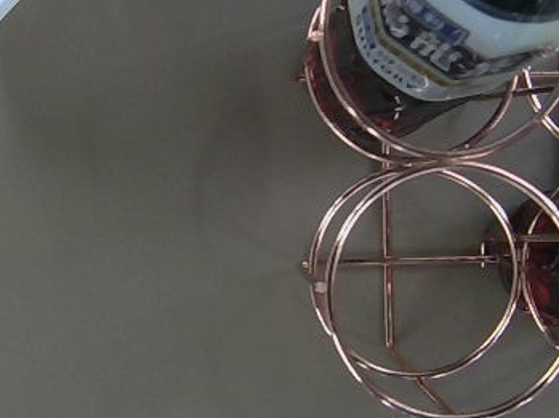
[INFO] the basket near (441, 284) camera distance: 0.375 metres
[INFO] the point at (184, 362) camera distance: 0.363 metres
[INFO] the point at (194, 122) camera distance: 0.359 metres
